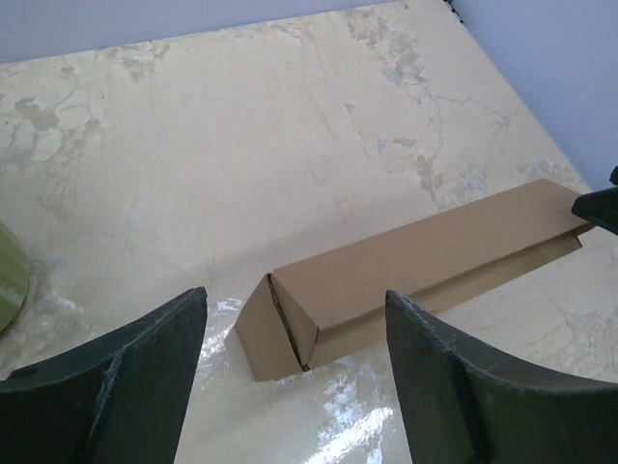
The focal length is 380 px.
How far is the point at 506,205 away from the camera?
29.1 centimetres

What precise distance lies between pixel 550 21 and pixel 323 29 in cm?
38.7

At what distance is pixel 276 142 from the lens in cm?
47.8

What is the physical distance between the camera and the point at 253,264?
16.12 inches

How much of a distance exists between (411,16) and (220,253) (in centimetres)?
55.4

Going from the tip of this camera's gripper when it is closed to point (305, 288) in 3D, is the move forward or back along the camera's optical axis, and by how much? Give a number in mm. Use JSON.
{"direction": "forward", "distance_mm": 70}

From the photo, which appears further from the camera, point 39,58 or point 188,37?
point 188,37

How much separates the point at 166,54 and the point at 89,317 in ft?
1.106

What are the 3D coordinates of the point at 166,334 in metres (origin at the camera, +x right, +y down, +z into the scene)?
(-0.042, 0.028, 0.106)

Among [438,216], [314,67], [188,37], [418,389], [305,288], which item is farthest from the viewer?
[314,67]

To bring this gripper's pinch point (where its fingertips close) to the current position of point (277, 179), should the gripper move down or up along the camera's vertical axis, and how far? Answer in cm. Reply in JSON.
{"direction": "up", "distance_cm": 9.2}

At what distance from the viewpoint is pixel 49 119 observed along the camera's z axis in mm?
404

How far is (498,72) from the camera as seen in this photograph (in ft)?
2.212

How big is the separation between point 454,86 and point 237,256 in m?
0.469

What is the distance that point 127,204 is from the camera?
0.395 m

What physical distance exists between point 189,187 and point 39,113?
0.177 metres

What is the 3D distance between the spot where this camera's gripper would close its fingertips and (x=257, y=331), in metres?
0.159

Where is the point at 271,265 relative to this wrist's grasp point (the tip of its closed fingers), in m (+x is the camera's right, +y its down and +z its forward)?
(-0.040, 0.009, 0.267)

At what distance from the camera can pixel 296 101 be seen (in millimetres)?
512

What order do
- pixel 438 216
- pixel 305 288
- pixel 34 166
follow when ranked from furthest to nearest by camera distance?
pixel 34 166, pixel 438 216, pixel 305 288

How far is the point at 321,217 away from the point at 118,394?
15.07 inches

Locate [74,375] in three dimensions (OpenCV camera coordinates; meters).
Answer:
(-0.044, 0.026, 0.068)

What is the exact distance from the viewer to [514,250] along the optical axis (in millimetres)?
258

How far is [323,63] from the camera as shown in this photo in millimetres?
554

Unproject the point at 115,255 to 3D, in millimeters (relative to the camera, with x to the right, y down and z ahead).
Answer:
(-199, 20, 372)

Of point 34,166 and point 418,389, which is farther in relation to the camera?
point 34,166

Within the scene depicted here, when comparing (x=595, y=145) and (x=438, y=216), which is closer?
(x=438, y=216)
